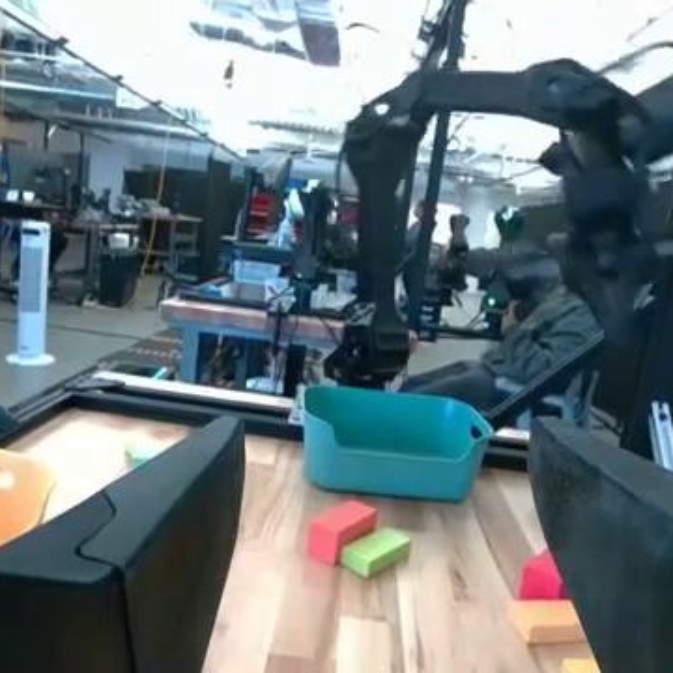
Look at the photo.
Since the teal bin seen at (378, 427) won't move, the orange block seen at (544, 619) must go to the left in the image to meet it.
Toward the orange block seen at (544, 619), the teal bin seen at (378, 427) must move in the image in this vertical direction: down.
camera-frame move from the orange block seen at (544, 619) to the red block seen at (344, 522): 143 millimeters left, 47 millimeters up and 79 millimeters forward
